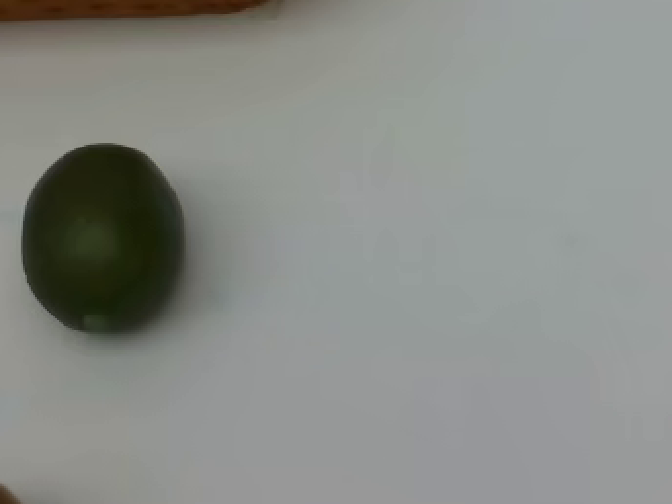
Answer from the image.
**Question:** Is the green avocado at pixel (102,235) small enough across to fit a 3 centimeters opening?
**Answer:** no

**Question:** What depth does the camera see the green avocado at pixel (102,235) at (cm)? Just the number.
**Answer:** 40.9

